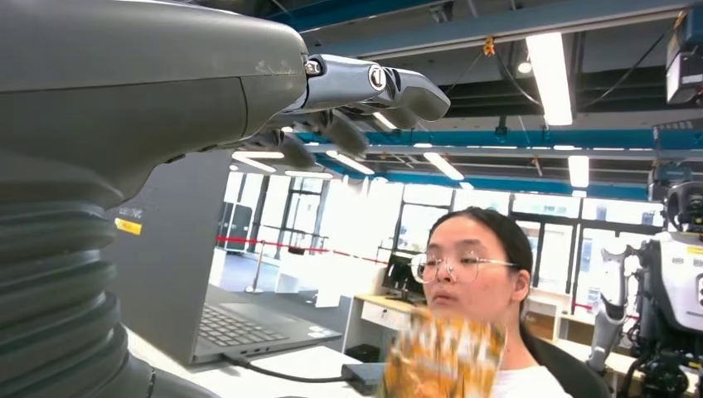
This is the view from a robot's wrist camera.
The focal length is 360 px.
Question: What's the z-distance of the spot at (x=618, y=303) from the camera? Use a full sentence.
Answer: The camera is separated from the spot at (x=618, y=303) by 64.0 inches.

